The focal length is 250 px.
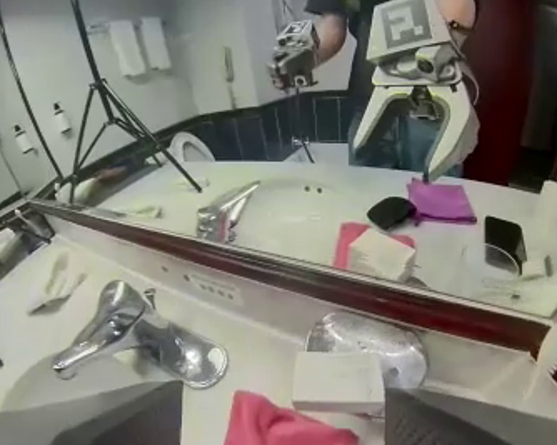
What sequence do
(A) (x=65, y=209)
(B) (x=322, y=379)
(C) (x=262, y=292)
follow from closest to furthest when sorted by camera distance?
(B) (x=322, y=379) → (C) (x=262, y=292) → (A) (x=65, y=209)

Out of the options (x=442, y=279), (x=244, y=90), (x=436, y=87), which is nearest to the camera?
(x=436, y=87)

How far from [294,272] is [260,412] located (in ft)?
0.492

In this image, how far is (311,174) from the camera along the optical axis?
2.551 feet

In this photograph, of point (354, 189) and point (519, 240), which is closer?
point (519, 240)

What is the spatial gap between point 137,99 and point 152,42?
40.2cm

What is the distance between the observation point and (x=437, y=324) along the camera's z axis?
0.181 meters

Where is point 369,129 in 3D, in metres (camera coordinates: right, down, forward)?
(0.091, -0.096, 0.244)

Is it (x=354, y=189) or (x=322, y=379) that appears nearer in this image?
(x=322, y=379)

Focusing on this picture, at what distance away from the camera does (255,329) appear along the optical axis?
0.331 m

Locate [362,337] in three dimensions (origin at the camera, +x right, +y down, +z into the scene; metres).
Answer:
(0.078, 0.105, 0.209)

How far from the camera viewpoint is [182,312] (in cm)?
37.7

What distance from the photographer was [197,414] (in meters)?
0.239

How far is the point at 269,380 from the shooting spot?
0.266 meters

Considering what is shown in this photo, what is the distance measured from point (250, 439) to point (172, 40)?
2195 mm

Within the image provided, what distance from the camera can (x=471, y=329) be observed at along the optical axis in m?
0.165

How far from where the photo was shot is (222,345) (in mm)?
316

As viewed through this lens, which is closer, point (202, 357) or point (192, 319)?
point (202, 357)

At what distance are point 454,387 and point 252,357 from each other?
0.250 metres

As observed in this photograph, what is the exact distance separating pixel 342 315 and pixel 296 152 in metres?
2.264

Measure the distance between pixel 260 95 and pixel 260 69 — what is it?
19.3cm

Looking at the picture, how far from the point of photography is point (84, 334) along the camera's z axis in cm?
26.7

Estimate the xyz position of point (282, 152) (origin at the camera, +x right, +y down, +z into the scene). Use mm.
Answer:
(35, -609, 2172)
